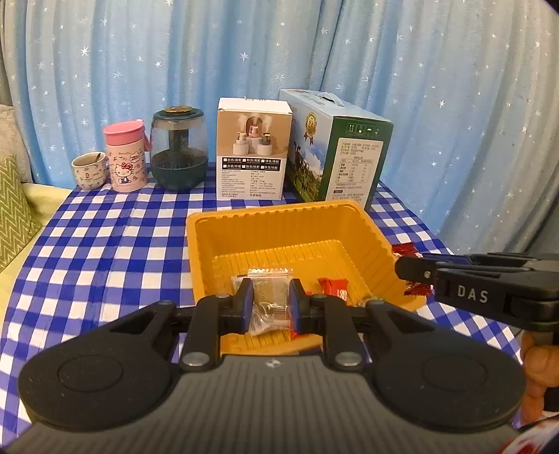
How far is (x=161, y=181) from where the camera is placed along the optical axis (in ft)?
1.65

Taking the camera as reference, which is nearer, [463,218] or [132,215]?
[132,215]

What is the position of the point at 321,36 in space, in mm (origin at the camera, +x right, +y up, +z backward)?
(131, 492, -557)

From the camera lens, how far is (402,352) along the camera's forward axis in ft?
0.19

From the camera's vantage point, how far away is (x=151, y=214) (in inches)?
17.67

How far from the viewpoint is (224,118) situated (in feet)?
1.40

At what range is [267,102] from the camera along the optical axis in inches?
18.47

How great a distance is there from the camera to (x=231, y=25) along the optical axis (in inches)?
22.74

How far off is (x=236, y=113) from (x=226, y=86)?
13.89 inches

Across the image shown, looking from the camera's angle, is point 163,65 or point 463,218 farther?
point 463,218

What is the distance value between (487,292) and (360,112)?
40.9cm

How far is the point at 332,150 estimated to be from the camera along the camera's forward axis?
0.40 meters

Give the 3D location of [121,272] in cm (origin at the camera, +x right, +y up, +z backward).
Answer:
(-22.1, -7.5, -33.0)

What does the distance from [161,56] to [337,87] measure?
20.08 inches

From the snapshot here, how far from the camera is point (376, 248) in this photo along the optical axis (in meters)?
0.36

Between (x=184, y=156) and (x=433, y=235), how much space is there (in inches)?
21.46
